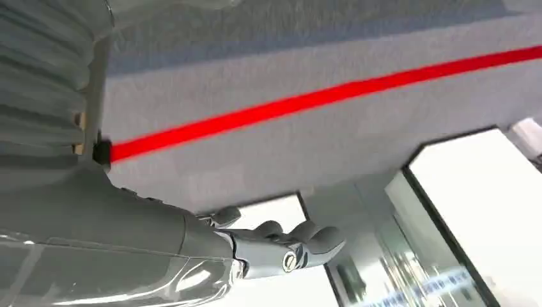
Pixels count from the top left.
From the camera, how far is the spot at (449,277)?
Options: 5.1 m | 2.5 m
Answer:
2.5 m
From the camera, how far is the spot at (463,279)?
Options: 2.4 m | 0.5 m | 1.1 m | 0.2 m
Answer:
2.4 m
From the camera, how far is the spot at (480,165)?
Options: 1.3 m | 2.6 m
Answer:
2.6 m
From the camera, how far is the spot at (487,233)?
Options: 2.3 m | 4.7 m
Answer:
2.3 m
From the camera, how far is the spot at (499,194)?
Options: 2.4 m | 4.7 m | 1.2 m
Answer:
2.4 m
